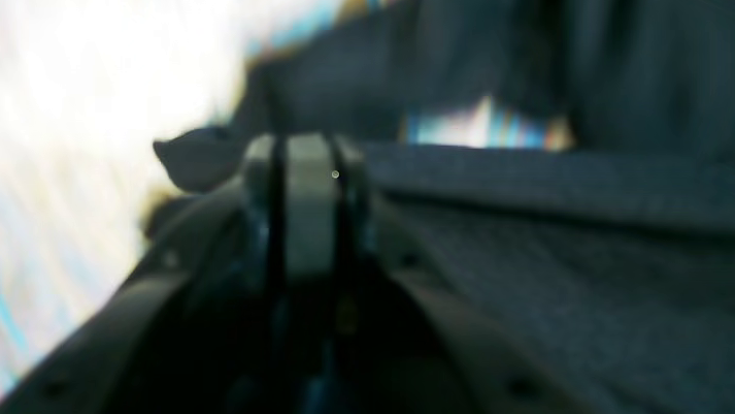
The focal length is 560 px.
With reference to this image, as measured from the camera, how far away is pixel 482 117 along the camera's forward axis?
0.206 meters

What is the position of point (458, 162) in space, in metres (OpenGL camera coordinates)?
(0.031, 0.015, -0.201)

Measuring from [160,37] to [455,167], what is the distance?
0.412 ft

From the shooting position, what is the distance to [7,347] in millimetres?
196

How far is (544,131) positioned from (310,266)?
135 millimetres

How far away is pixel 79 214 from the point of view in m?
0.204

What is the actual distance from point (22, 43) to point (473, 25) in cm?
17.8

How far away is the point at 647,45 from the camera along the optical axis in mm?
210

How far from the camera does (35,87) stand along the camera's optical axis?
0.694 ft

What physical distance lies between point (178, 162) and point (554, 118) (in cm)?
13.8

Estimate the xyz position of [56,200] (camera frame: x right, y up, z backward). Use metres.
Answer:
(-0.121, 0.002, -0.205)

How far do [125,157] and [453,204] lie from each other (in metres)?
0.125

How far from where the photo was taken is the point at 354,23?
212 millimetres

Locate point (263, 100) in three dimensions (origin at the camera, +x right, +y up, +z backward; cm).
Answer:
(-4.0, 4.0, -20.9)

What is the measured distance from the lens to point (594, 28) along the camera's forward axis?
0.685 feet

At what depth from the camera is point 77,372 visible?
0.201 ft

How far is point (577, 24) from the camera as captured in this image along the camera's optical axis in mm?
209

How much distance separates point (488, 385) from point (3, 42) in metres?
0.237
